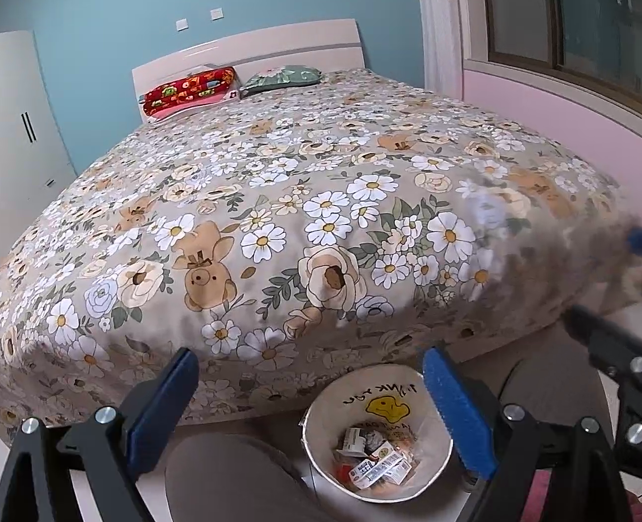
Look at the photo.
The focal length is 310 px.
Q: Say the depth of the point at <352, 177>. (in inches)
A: 20.1
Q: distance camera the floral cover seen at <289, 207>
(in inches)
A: 18.3
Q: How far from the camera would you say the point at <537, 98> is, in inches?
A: 46.0
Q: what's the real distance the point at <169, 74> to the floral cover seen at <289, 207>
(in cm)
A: 218.5
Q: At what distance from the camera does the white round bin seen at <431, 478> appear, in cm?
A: 35.2
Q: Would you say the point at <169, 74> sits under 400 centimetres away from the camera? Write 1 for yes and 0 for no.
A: 1
